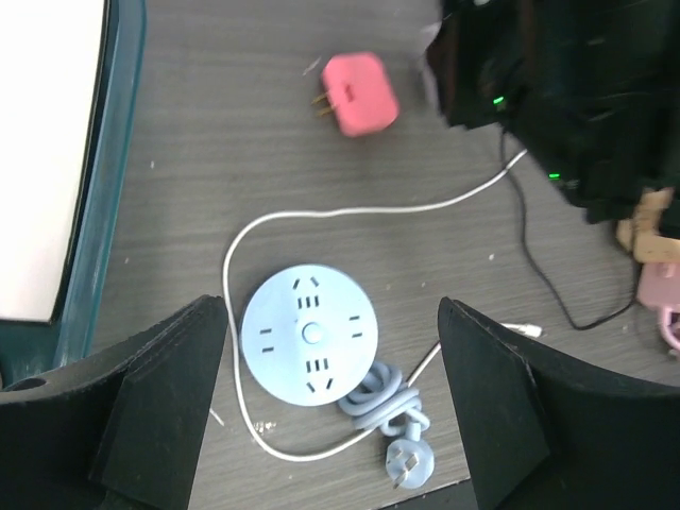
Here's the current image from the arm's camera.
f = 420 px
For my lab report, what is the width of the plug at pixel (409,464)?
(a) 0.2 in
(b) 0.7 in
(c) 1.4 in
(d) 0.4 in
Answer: c
